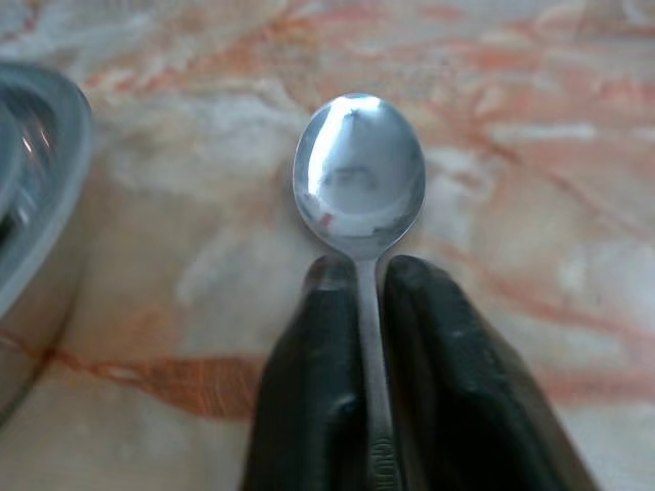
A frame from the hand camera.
**Determine whether the spoon @ (358, 178) is positioned farther from the camera than pixel (496, 44). Reply YES or NO.**
NO.

**Determine whether pixel (485, 62) is positioned farther from the camera than pixel (440, 259). Reply YES or NO.**
YES.

**Determine whether pixel (167, 172) is positioned farther from the camera than pixel (205, 52). Reply YES or NO.**
NO.

**Determine whether pixel (117, 280) is positioned farther from the camera than pixel (489, 47). Reply YES or NO.**
NO.

